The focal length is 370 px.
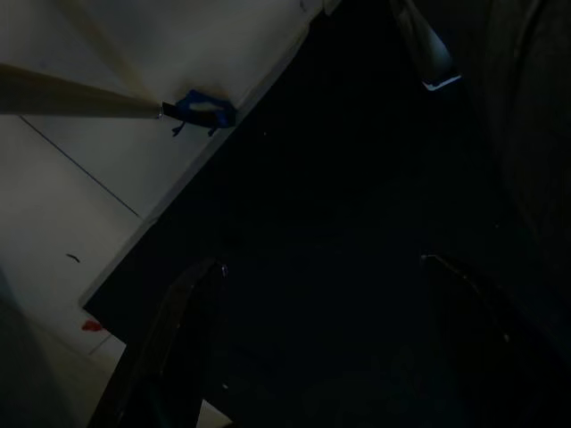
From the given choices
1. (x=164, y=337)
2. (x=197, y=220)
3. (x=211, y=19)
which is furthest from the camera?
(x=197, y=220)

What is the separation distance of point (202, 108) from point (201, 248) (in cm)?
14.2

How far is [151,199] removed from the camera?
14.08 inches

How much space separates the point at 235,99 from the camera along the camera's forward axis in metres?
0.315

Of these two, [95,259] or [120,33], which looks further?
[95,259]

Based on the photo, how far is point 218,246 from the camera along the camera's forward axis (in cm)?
37.4

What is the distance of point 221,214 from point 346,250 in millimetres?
128

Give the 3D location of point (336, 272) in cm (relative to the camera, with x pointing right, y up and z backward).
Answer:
(4.8, -6.1, -36.9)

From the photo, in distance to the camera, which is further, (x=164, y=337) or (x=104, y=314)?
(x=104, y=314)

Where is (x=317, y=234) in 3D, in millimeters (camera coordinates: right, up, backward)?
(27, -22, -355)

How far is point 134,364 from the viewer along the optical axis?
0.066 m

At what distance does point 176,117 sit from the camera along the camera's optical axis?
322 millimetres

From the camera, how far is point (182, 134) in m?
0.326

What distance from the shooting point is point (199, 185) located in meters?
0.350

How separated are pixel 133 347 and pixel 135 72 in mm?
305

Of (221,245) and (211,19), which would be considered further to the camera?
(221,245)

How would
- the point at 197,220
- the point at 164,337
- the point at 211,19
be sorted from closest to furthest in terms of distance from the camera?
the point at 164,337 → the point at 211,19 → the point at 197,220

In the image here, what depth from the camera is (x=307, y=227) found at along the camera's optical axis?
354mm

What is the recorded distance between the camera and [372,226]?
0.345 metres

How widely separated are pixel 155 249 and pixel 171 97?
15.9 cm

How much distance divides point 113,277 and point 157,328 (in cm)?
37.9

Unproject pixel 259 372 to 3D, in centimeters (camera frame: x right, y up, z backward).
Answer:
(-3.6, -19.3, -43.8)

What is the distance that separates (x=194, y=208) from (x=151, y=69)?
132 millimetres
